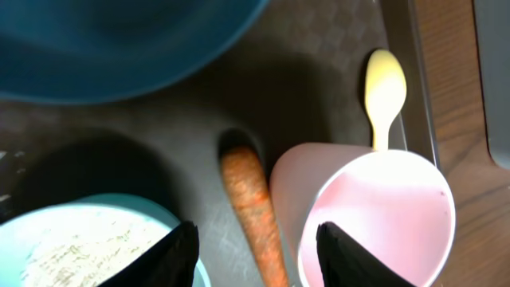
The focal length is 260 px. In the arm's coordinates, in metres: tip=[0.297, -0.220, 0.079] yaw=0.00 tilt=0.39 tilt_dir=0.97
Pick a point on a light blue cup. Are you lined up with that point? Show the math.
Light blue cup: at (20, 229)
Spot straight below the gripper: (231, 187)
Offset right in the image ≈ -0.101 m
Offset up in the image ≈ -0.010 m
Image right, in the arm's axes = (cos(yaw), sin(yaw)) = (cos(0.00), sin(0.00)) = (1.000, 0.000)
Image up, in the arm's axes = (-sin(yaw), cos(yaw)) = (0.000, 1.000)
Move = offset right * image right + offset up * image up = -0.101 * (1.000, 0.000) + (-0.010) * (0.000, 1.000) = (-0.101, -0.010) m
New position = tip + move = (0.297, -0.220) + (-0.101, -0.010) = (0.196, -0.230) m
Length of the move = sqrt((-0.101)^2 + (-0.010)^2) = 0.101 m
Lined up (within 0.02 m)? 0.101 >= 0.02, so no
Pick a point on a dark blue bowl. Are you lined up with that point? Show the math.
Dark blue bowl: at (92, 51)
Spot straight below the gripper: (231, 187)
Offset right in the image ≈ -0.077 m
Offset up in the image ≈ 0.078 m
Image right, in the arm's axes = (cos(yaw), sin(yaw)) = (cos(0.00), sin(0.00)) = (1.000, 0.000)
Image up, in the arm's axes = (-sin(yaw), cos(yaw)) = (0.000, 1.000)
Move = offset right * image right + offset up * image up = -0.077 * (1.000, 0.000) + 0.078 * (0.000, 1.000) = (-0.077, 0.078) m
New position = tip + move = (0.297, -0.220) + (-0.077, 0.078) = (0.220, -0.142) m
Length of the move = sqrt((-0.077)^2 + 0.078^2) = 0.110 m
Lined up (within 0.02 m)? 0.110 >= 0.02, so no
